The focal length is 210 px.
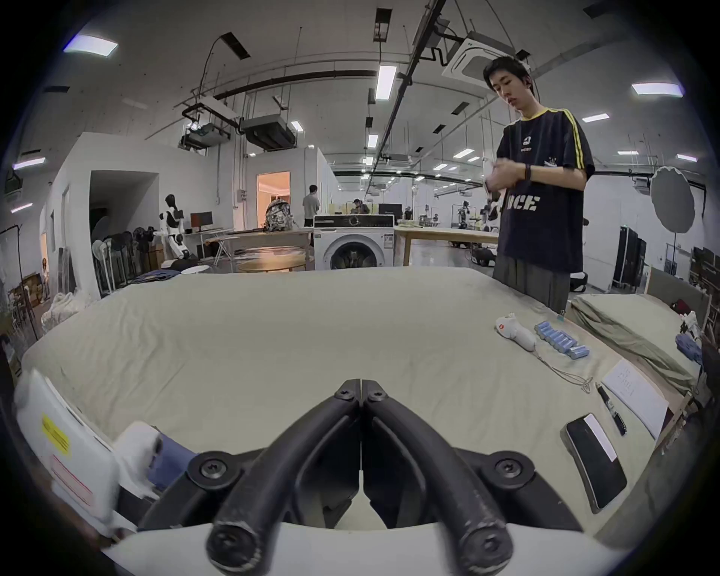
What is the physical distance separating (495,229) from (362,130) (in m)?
6.303

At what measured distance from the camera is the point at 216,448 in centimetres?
18.3

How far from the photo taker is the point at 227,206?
5.079 meters

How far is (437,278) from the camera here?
893 mm

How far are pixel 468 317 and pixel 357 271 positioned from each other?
1.938ft

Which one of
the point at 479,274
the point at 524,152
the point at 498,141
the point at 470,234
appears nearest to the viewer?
the point at 524,152

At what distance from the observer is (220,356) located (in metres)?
0.370

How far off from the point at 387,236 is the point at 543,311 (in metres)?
1.141

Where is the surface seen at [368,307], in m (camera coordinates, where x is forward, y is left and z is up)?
(0.618, -0.024, -0.057)

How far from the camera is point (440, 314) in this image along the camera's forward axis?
56.4 cm

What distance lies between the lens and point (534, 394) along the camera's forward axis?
0.820 ft

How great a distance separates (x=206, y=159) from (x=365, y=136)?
5.679 meters

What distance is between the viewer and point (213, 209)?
503.8 cm

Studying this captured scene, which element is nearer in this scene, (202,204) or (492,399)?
(492,399)

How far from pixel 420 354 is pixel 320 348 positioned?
203mm

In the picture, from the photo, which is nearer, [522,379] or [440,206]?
[522,379]

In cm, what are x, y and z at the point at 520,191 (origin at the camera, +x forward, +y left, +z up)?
(58.5, -59.1, 35.5)

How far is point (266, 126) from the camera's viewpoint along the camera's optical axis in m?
3.897

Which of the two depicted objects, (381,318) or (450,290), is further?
(450,290)

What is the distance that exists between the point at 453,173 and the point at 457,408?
9164 mm

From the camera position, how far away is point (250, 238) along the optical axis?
5.107 feet

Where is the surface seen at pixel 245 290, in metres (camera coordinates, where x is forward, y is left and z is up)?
(0.764, 0.449, -0.009)

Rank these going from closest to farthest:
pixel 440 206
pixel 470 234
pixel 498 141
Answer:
pixel 470 234 → pixel 498 141 → pixel 440 206
